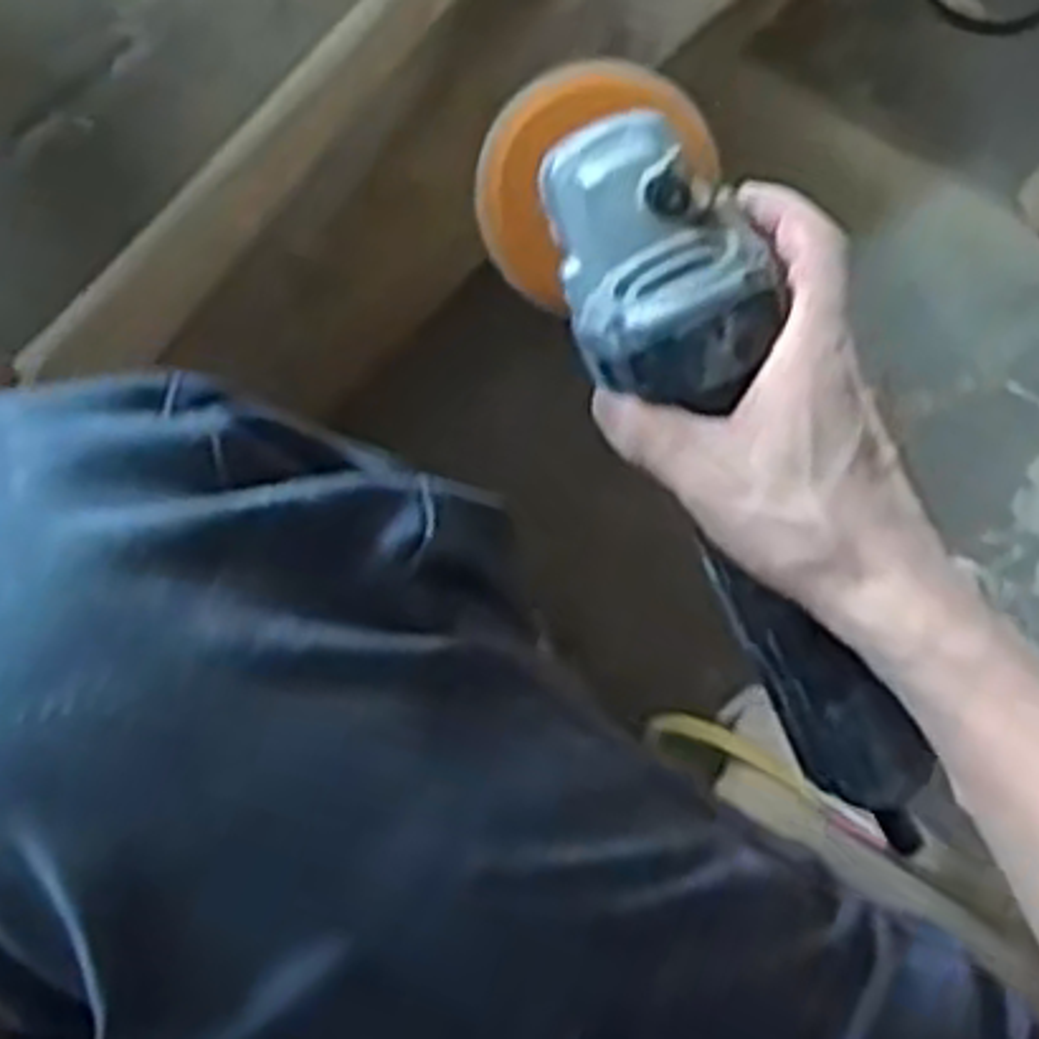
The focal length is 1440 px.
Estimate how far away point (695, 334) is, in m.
0.494
